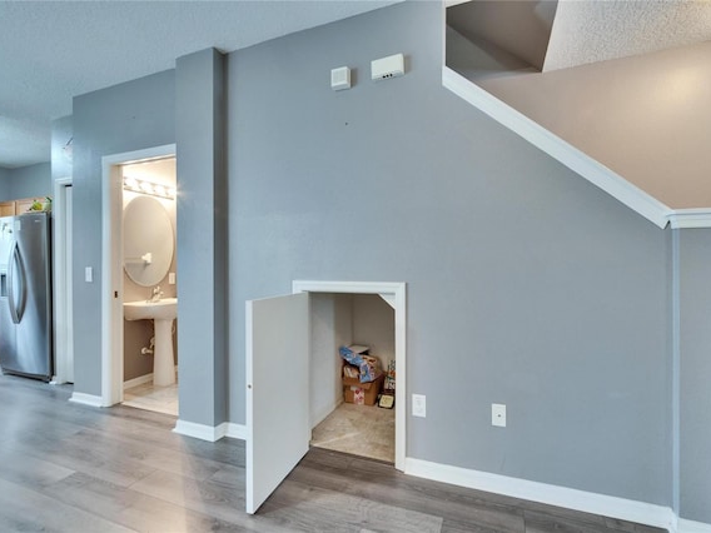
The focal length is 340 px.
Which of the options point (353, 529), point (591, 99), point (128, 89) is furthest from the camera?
point (128, 89)

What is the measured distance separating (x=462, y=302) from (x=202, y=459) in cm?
190

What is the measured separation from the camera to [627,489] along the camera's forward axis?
160cm

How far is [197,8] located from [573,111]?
2670 mm

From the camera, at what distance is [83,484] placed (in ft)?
6.40

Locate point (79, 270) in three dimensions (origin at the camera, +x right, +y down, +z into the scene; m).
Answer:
(-2.55, 0.04, 3.25)

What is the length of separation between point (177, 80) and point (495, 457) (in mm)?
3311

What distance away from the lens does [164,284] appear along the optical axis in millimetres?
3946

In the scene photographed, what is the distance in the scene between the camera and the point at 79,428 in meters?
2.66

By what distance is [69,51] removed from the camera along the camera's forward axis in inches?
99.9

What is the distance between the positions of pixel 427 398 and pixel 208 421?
1589mm

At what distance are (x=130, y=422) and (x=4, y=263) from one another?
2820 millimetres

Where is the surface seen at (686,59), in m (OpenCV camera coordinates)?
(2.28, -1.43, 2.28)

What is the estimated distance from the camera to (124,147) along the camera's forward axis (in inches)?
119

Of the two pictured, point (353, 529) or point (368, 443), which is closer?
point (353, 529)

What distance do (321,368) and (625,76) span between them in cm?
311

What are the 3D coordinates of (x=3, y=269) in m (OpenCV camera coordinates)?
(-3.98, 0.04, 3.99)

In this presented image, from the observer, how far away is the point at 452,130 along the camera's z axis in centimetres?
192

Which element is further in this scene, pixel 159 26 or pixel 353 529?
pixel 159 26

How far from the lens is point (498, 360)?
1.82 metres

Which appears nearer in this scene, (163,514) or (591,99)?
(163,514)

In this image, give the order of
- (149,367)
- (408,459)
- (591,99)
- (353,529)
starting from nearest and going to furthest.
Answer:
(353,529) < (408,459) < (591,99) < (149,367)

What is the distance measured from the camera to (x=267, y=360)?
6.01ft
